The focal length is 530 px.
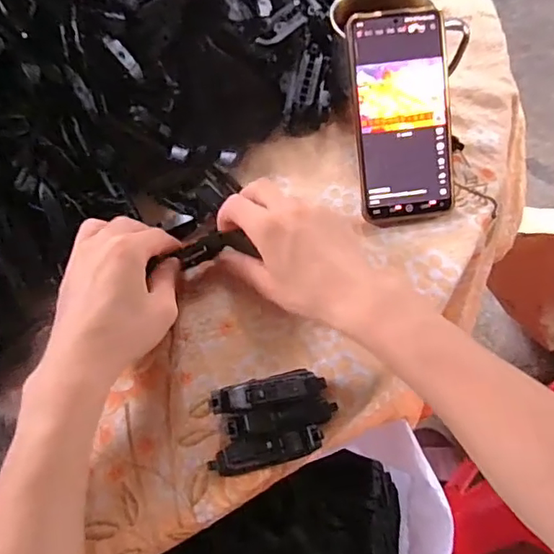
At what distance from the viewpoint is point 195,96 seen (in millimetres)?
475

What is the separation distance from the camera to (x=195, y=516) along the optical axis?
335 mm

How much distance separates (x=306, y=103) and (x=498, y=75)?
223 millimetres

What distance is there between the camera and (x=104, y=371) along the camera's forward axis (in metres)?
0.326

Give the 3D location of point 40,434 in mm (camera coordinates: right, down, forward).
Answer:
(-137, 92, 305)

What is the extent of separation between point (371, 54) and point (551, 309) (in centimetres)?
73.2

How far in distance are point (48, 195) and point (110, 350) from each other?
0.517 feet

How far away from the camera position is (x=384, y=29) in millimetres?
417

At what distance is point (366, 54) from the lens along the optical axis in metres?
0.419

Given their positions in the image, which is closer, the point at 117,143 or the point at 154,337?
the point at 154,337

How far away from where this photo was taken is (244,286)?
411mm

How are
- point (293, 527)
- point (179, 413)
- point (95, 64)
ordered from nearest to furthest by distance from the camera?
point (179, 413) < point (95, 64) < point (293, 527)

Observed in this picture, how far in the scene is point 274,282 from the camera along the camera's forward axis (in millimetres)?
378

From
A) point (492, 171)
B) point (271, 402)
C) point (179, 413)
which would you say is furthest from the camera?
point (492, 171)

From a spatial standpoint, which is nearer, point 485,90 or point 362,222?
point 362,222

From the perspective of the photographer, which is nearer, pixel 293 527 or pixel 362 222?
pixel 362 222

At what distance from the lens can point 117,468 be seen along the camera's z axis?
1.155 feet

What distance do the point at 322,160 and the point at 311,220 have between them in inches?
5.12

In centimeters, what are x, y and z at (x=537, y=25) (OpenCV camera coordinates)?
(81.7, -79.0, 165.1)

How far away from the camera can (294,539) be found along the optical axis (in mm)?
543

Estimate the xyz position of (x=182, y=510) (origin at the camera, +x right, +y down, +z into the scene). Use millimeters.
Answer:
(-60, 150, 337)

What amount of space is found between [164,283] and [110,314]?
5.8 centimetres

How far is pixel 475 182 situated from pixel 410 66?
11.9cm
